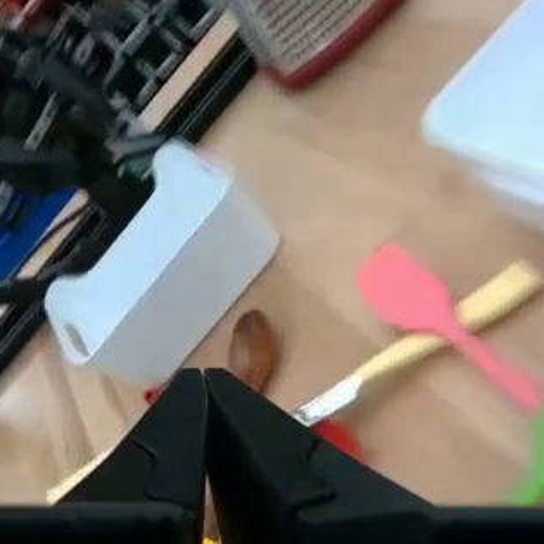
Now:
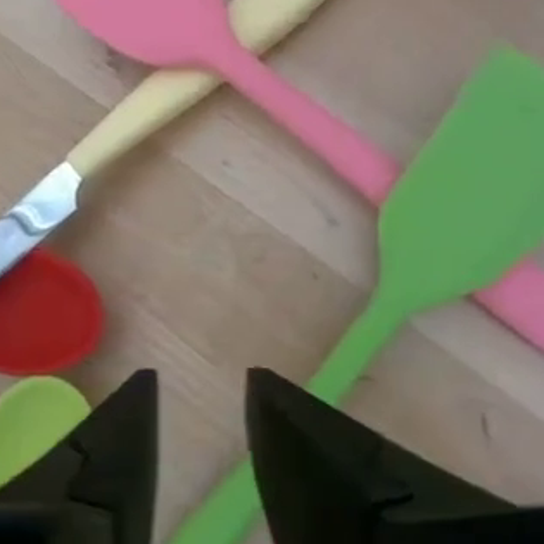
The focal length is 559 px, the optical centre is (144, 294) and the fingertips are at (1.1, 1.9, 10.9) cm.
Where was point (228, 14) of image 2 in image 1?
[455, 309]
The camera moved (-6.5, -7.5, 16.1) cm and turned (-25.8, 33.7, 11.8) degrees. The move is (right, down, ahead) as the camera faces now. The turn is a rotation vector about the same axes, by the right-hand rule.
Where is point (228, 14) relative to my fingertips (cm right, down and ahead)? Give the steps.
Same point in image 1: (455, 309)
Lens distortion: small
With the camera's turn undone = (455, 309) rotated by (25.8, -33.7, -11.8) degrees = (78, 21)
Disparity in x = 78 − 228 = -150 px
Pixels from centre = 78 − 144 = -66 px
Depth = (focal length × move right − pixels from centre × move ahead) ÷ disparity = (559 × (-6.5) − (-66) × 16.1) ÷ (-150) = (-3633.5 − (-1062.6)) ÷ (-150) = -2570.9 ÷ (-150) = 17.1 cm
Right of the camera = (x − centre x) × depth ÷ focal length = (228 − 144) × 17.1 ÷ 559 = 2.6 cm
Down from the camera = (y − centre y) × depth ÷ focal length = (14 − 294) × 17.1 ÷ 559 = -8.6 cm
From the fingertips = (right, down, depth) − fingertips = (2.6, -8.6, 17.1) − (1.1, 1.9, 10.9) = (1.5, -10.5, 6.2) cm
Is that point where the fingertips would close? no
